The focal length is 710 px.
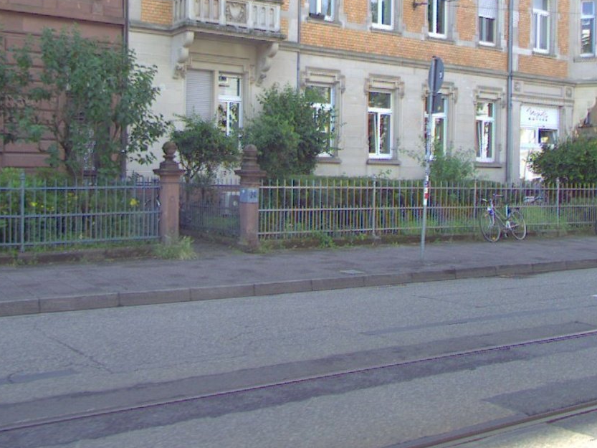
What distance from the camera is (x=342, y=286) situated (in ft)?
33.9

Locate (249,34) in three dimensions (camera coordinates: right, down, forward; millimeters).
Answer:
(-1311, -4843, 18522)

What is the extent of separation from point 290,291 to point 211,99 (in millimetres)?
10501

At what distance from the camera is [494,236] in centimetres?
1602

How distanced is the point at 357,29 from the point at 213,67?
216 inches

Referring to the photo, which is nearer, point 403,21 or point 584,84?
point 403,21

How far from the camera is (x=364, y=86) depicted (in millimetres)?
22368

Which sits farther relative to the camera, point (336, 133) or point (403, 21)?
point (403, 21)

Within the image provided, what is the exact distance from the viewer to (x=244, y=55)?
1944 centimetres

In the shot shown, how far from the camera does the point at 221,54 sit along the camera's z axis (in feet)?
62.5

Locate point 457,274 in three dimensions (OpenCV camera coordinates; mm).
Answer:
(2549, 774, 11880)

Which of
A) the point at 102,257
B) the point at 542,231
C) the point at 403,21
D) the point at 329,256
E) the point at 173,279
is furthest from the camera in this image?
the point at 403,21

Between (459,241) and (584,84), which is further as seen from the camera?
(584,84)

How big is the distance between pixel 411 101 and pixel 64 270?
632 inches

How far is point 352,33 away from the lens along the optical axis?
21952 mm

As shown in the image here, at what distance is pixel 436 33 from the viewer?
24002mm

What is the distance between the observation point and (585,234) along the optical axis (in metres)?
17.5

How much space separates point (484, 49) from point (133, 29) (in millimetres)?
13527

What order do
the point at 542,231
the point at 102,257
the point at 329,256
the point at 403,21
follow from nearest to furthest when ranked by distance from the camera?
the point at 102,257
the point at 329,256
the point at 542,231
the point at 403,21

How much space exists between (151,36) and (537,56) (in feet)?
51.6

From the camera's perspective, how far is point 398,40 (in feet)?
75.7

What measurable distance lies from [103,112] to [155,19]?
7.25 m

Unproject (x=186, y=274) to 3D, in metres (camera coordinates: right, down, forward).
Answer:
(-1.60, 0.69, 10.01)
